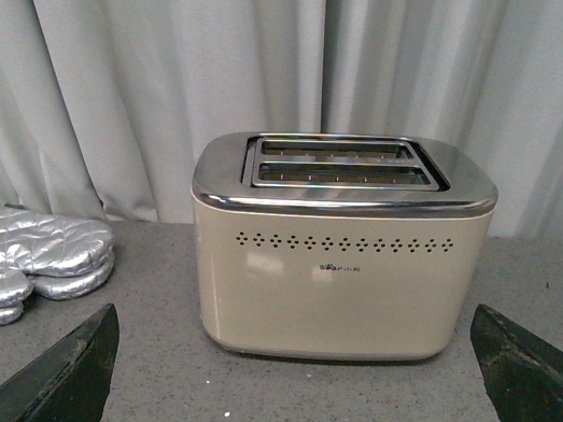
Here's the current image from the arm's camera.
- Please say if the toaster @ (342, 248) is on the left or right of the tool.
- Right
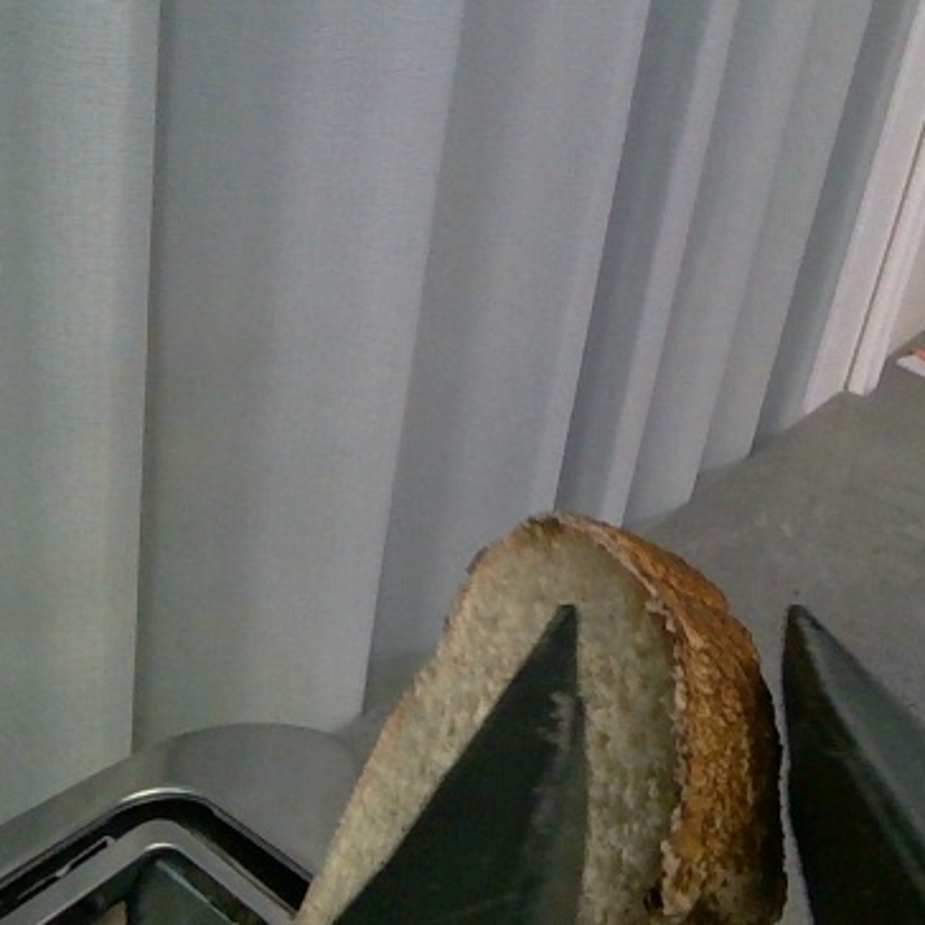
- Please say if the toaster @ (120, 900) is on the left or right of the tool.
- Left
